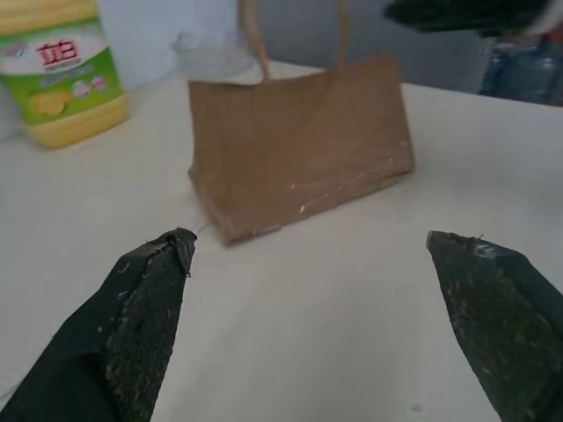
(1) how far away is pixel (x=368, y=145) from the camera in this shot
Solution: 35.2 cm.
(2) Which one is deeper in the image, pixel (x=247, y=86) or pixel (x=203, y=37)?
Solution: Pixel (x=203, y=37).
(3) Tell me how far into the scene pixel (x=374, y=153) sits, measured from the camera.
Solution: 35.7 cm.
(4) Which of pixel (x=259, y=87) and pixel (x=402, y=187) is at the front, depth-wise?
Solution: Pixel (x=259, y=87).
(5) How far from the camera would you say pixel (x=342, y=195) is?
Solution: 36.0 cm.
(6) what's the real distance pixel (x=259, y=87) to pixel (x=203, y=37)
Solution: 55.8 cm.
